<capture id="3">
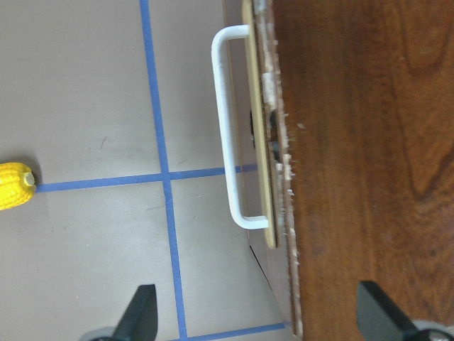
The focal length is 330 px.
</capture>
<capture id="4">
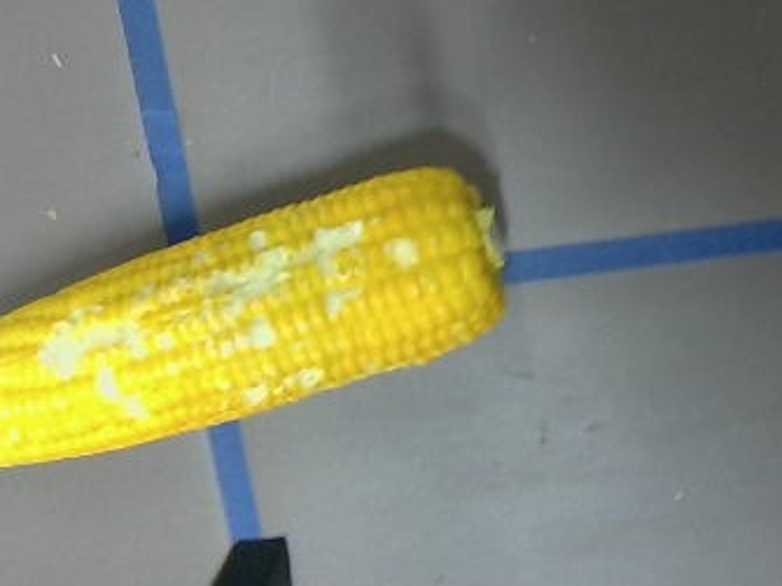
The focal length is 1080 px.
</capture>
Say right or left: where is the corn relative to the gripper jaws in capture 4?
left
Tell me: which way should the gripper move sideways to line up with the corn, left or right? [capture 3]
left
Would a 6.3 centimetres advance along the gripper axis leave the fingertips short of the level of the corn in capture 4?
yes
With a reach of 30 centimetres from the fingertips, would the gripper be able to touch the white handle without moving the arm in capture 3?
yes
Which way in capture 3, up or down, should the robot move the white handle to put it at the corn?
down
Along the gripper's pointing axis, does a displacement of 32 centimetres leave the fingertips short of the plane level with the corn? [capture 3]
no
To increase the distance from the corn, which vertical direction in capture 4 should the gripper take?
down
